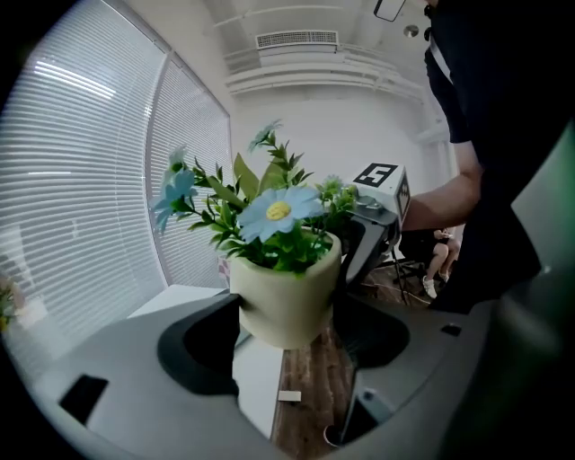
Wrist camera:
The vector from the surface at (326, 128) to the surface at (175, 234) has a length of 197.7 centimeters.
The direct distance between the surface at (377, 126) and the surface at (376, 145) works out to 31.8 centimeters.
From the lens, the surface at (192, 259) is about 78.1 centimeters away.
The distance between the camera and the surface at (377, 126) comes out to 146.9 centimeters.
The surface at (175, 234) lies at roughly 65.7 centimeters from the camera.
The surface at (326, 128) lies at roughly 151.2 centimeters from the camera.
